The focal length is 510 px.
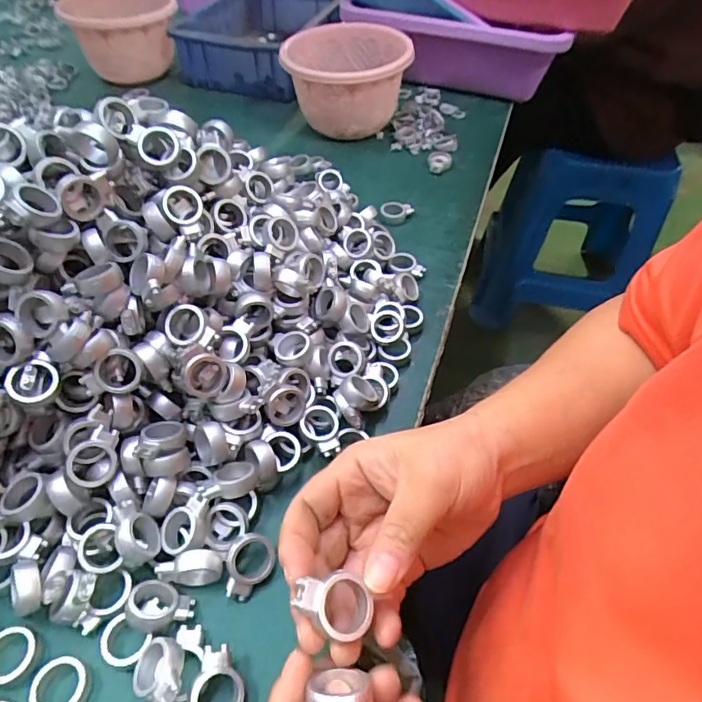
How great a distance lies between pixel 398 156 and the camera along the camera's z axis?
1.833ft

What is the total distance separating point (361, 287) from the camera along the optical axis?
0.399 metres

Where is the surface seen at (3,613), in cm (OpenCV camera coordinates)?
(-18.8, 14.2, 27.9)

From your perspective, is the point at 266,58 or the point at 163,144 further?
the point at 266,58

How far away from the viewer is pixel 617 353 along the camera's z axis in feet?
1.017

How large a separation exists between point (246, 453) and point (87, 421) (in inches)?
3.66

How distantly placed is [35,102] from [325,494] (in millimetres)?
744

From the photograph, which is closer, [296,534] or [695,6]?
[296,534]

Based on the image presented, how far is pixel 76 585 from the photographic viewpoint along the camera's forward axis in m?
0.268

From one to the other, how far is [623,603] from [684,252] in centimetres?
17.8

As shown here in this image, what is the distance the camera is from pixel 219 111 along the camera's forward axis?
710 mm

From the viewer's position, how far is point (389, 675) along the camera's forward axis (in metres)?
0.209

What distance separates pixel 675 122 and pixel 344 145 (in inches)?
26.56

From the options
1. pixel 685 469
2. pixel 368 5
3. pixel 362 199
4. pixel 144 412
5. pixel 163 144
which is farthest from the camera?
pixel 368 5

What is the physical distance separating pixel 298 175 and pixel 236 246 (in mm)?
196

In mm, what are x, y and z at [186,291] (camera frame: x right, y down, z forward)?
(-106, -38, 330)

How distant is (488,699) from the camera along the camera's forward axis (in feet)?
0.898

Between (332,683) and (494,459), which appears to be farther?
(494,459)

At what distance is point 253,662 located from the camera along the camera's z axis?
0.267 metres

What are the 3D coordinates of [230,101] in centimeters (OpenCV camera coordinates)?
(-15.9, -33.1, 68.3)

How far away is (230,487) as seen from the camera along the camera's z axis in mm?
299

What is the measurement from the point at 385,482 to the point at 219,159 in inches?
10.09

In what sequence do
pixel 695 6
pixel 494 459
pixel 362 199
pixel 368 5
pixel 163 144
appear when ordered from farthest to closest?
pixel 695 6, pixel 368 5, pixel 362 199, pixel 163 144, pixel 494 459
